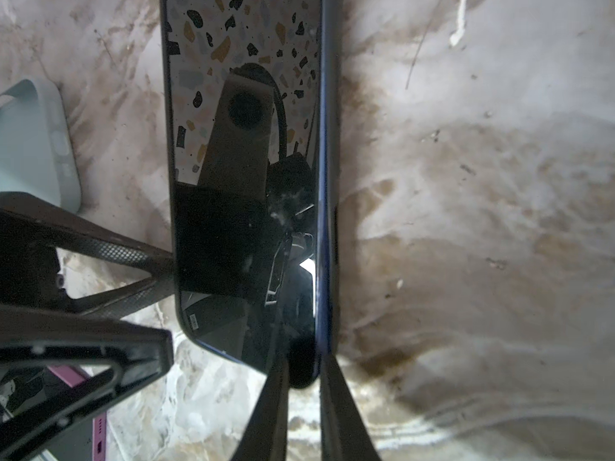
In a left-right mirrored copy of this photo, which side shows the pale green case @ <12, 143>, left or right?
Right

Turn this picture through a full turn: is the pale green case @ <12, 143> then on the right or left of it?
Left

